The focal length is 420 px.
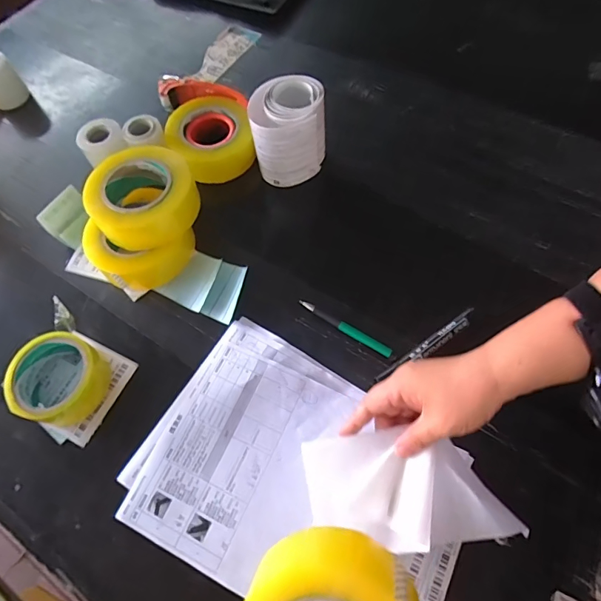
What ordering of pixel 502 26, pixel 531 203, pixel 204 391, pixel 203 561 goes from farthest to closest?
pixel 502 26
pixel 531 203
pixel 204 391
pixel 203 561

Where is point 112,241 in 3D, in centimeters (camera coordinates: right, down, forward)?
(-23.3, -7.3, 52.4)

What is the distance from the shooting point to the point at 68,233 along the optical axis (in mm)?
585

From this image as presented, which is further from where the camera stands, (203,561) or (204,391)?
(204,391)

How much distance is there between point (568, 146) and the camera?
0.611 metres

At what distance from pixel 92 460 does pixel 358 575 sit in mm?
315

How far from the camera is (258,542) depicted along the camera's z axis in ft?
1.332

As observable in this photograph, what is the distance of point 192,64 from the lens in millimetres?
772

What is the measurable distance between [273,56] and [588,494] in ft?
2.578

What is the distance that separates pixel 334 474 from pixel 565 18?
37.89 inches

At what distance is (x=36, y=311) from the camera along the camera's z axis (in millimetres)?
541

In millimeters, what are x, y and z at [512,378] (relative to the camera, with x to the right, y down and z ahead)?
(166, 61, 332)

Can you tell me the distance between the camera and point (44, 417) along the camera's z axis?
0.443m

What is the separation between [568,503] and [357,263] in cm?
35.8

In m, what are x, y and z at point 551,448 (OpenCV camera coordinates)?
(0.255, 0.151, 0.430)

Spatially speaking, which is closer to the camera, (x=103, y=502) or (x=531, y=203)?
(x=103, y=502)

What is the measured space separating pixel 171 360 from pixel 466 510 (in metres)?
0.345

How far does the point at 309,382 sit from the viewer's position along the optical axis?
46.7 cm

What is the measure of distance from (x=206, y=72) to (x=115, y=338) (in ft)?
1.695

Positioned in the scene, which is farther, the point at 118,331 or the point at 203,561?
the point at 118,331

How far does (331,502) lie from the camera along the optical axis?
0.381m

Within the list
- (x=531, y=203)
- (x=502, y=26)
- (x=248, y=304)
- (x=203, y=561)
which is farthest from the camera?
(x=502, y=26)

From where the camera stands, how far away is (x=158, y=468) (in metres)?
0.440
